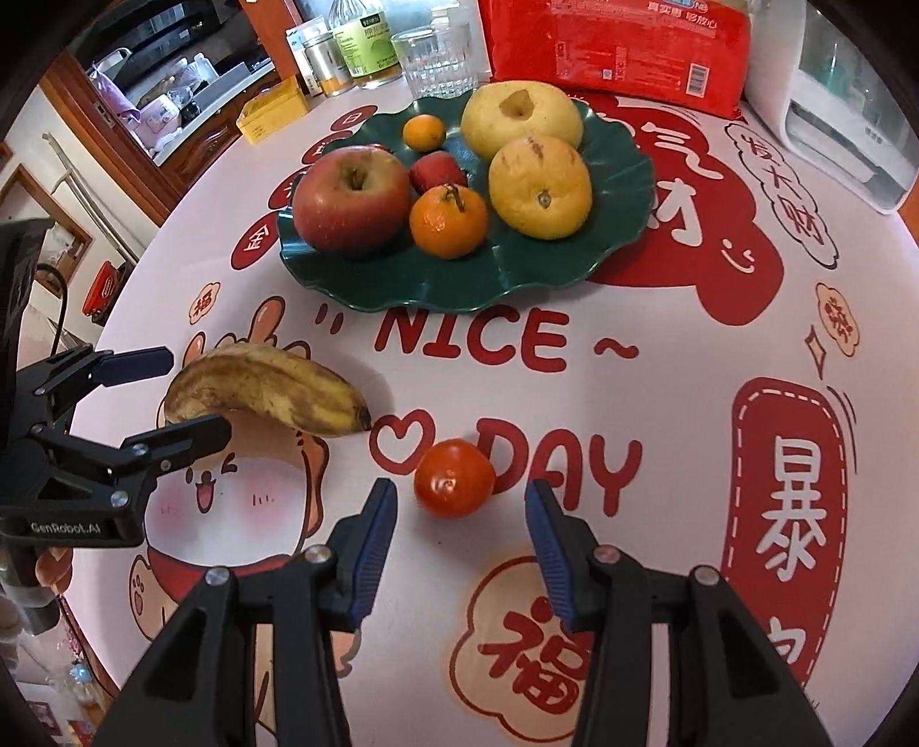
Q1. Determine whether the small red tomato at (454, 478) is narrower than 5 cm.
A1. yes

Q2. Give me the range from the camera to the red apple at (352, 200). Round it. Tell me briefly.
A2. That's 14 cm.

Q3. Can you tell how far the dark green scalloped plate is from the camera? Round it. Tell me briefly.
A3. Estimated at 17 cm.

